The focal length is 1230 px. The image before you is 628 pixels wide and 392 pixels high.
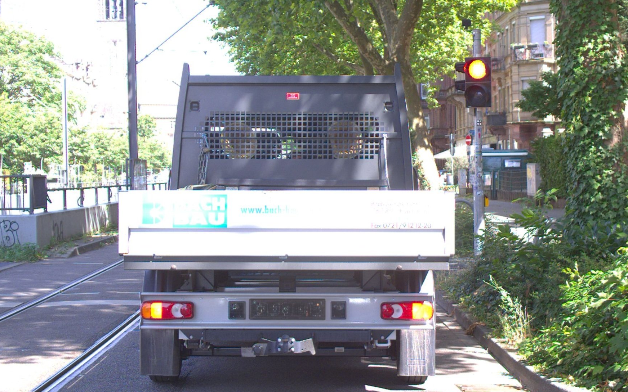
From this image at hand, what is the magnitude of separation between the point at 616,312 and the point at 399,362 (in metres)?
1.64

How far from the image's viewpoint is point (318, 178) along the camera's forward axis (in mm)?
10029

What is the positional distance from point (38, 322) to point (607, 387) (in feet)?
21.8

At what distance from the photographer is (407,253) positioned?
24.9 feet

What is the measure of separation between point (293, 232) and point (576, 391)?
7.03ft

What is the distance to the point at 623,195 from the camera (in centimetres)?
1239

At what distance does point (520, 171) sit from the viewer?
5388 cm

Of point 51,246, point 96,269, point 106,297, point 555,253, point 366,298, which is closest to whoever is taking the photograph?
point 366,298

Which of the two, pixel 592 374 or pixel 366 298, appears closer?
pixel 592 374

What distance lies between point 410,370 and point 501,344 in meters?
2.19

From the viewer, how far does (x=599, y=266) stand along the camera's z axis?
1036 cm

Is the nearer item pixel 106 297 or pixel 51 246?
pixel 106 297

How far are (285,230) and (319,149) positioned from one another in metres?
2.49

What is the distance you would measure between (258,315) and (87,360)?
2652 millimetres

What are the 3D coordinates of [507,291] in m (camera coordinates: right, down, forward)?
(1.92, 0.94, 12.23)

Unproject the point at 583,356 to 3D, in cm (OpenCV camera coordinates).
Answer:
(183, 109, 841)

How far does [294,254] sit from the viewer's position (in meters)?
7.60

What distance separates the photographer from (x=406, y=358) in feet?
28.6

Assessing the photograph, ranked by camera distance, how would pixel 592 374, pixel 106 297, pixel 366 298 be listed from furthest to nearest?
pixel 106 297 > pixel 366 298 > pixel 592 374

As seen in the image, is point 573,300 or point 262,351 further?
point 573,300

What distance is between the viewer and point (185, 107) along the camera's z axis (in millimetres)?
9863

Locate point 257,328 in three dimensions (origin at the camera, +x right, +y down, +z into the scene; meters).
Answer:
(-0.37, 0.86, 8.07)

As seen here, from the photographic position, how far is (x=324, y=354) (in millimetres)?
8818
